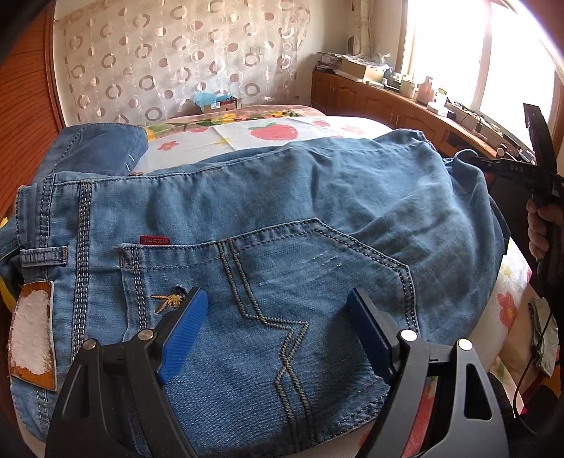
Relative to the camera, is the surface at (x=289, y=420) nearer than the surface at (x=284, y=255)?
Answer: yes
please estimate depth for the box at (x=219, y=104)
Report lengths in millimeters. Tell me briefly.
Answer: That's 1515 millimetres.
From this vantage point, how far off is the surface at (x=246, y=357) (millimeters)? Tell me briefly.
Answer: Maybe 95 millimetres.
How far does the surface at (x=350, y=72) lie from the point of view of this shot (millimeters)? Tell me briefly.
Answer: Close to 1379 millimetres.
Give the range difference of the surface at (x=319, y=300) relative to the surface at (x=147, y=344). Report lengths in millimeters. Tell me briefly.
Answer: The surface at (x=319, y=300) is 53 millimetres farther back.
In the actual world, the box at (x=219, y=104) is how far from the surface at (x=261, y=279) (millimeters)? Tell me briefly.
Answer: Estimated: 1849 millimetres.
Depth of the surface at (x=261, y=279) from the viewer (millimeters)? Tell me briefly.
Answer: It's roughly 123 millimetres from the lens.
